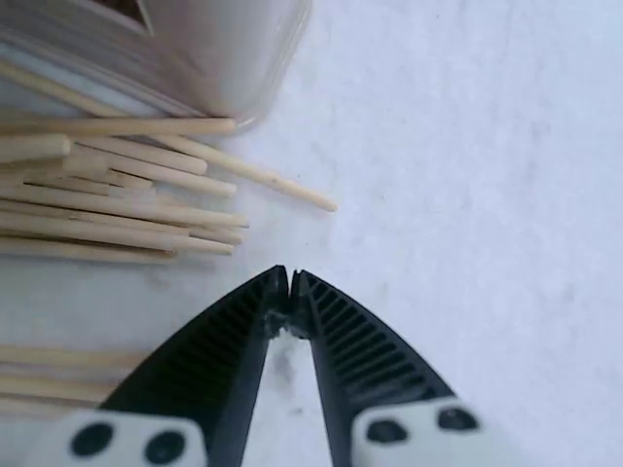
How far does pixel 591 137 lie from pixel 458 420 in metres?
0.183

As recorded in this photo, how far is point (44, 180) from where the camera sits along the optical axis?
0.158 metres

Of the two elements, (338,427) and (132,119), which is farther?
(132,119)

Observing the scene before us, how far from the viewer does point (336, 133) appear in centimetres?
18.7

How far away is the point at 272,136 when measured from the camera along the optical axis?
0.597 ft

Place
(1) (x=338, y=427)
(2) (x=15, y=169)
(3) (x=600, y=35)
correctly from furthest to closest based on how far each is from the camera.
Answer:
(3) (x=600, y=35) → (2) (x=15, y=169) → (1) (x=338, y=427)

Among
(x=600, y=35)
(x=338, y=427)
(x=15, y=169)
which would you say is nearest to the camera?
(x=338, y=427)

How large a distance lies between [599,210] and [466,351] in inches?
3.65

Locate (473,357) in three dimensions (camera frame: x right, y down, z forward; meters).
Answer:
(0.064, 0.052, 0.186)

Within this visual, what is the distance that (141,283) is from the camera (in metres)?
0.164

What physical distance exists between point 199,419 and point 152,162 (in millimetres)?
115

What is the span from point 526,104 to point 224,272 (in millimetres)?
157

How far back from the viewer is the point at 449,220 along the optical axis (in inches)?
7.54

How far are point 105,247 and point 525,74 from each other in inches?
7.81

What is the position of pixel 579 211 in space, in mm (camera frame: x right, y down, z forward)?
(119, -10, 203)

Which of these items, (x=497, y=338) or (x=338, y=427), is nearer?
(x=338, y=427)

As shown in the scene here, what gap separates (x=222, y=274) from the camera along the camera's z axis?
6.73 inches

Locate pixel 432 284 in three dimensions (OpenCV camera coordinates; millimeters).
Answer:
(47, 22, 187)

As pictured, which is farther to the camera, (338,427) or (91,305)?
(91,305)

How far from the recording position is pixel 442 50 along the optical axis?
20.2cm

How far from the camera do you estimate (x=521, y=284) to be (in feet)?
0.636

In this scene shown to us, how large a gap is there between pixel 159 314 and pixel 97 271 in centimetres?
2.8

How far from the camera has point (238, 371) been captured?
0.313ft
